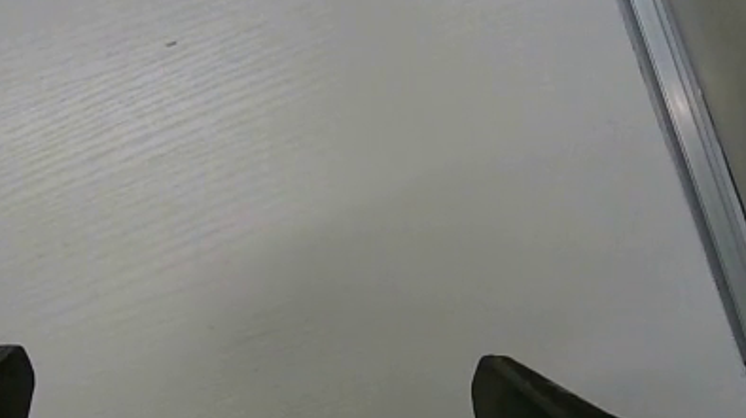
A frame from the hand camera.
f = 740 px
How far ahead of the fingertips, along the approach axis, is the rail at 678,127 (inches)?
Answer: about 8.0 inches
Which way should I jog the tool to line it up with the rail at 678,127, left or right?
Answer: right
